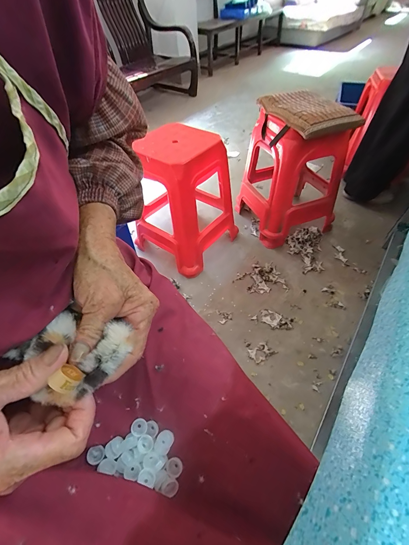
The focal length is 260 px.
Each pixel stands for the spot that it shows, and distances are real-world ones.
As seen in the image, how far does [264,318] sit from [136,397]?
0.797 m

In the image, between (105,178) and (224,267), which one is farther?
(224,267)

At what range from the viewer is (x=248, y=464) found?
24.2 cm

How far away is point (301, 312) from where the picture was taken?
1035 mm

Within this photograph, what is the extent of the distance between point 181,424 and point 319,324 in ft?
2.853

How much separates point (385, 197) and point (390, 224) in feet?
0.968

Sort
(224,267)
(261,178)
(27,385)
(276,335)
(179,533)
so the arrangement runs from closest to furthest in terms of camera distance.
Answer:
1. (27,385)
2. (179,533)
3. (276,335)
4. (224,267)
5. (261,178)

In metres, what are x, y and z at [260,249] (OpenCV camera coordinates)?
(0.272, -0.110, 1.256)

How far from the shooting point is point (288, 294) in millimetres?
1091

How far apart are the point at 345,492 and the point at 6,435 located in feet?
0.627

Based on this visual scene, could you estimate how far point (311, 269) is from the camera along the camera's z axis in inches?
46.20

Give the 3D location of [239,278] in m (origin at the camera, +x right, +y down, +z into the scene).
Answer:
(0.155, 0.027, 1.154)

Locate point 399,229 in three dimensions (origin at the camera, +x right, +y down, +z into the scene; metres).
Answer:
(0.858, -0.189, 1.140)

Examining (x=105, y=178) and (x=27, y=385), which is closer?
(x=27, y=385)

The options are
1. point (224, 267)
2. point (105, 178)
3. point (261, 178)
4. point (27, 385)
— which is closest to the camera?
point (27, 385)

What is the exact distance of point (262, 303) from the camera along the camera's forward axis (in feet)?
3.492

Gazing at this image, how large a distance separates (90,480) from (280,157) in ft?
3.720

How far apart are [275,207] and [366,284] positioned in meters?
0.514

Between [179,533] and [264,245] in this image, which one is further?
[264,245]

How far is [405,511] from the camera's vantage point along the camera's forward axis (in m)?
0.100

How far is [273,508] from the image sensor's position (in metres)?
0.225

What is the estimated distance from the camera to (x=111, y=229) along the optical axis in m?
0.254

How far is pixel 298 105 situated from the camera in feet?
3.275
